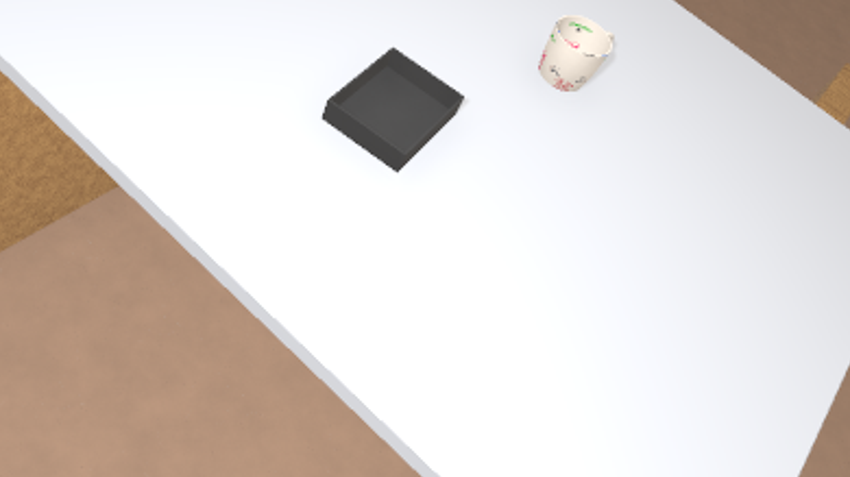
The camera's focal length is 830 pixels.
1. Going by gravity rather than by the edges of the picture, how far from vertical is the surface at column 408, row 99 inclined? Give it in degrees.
89
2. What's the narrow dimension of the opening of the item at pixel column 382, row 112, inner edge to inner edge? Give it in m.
0.110
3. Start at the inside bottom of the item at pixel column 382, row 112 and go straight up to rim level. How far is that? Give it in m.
0.030
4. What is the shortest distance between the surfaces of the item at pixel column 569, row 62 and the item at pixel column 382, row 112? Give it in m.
0.174
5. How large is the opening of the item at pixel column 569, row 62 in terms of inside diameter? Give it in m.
0.081
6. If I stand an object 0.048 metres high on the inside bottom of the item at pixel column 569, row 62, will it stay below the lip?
yes
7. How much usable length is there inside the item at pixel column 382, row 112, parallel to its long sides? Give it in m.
0.141
